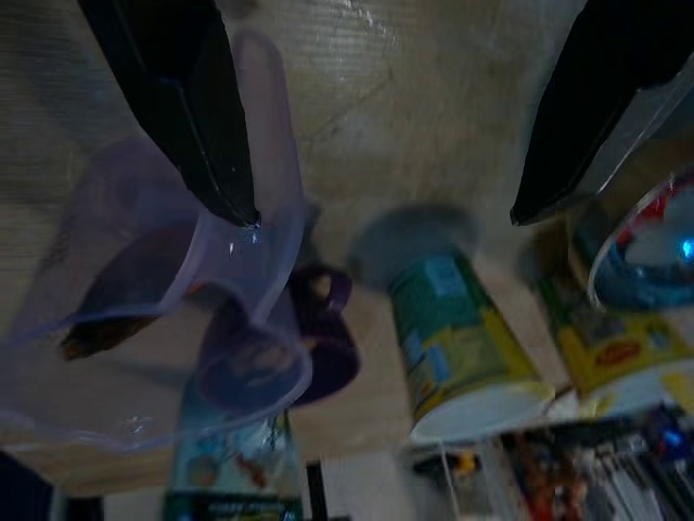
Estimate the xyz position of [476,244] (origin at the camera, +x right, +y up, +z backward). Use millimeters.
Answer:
(86, 16, -286)

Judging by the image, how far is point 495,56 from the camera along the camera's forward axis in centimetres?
18.4

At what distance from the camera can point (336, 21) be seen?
15.5 centimetres

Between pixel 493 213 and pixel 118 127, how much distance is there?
206 mm

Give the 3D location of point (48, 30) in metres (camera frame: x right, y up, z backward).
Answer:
(-0.098, 0.078, -0.140)

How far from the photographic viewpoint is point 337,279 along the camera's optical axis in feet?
0.871

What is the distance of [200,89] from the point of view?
68 millimetres

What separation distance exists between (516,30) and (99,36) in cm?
16.9

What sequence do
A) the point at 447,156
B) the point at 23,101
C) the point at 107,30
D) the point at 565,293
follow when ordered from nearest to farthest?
the point at 107,30, the point at 23,101, the point at 447,156, the point at 565,293

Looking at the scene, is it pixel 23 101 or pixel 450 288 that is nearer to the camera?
pixel 23 101

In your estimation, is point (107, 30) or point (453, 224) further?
point (453, 224)

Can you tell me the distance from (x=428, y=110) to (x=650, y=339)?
19.7 cm

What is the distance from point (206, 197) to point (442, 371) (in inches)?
7.32

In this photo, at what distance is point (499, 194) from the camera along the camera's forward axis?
25.3 centimetres

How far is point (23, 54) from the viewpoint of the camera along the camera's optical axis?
5.69 inches

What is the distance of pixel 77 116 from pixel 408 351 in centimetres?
20.8

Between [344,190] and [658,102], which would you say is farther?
[344,190]

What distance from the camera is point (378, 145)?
20.9 cm

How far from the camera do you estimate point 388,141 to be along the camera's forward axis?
208 millimetres

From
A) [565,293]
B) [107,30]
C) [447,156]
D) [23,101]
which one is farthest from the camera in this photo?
[565,293]

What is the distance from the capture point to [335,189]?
22.4 centimetres

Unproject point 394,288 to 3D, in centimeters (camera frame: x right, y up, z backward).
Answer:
(3.3, -1.3, -29.9)
